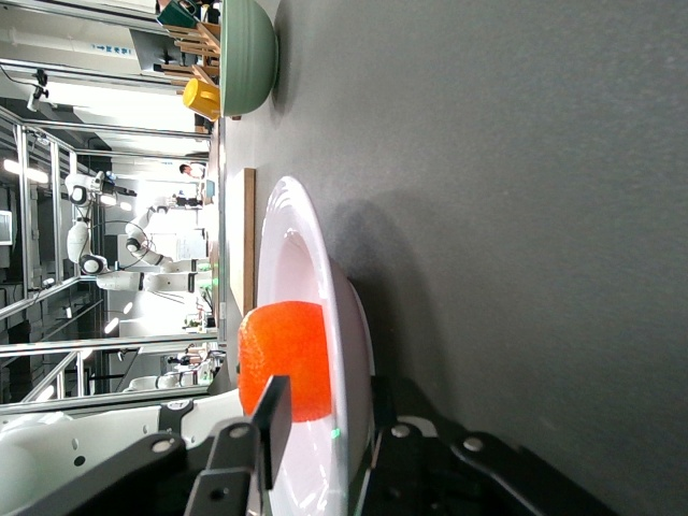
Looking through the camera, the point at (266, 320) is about 0.21 metres away.
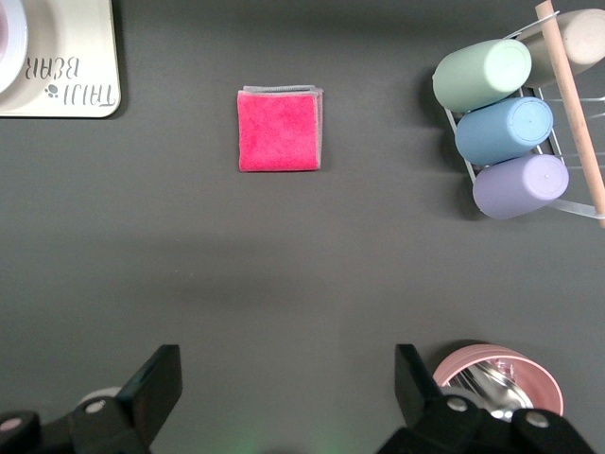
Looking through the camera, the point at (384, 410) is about 0.65 metres away.
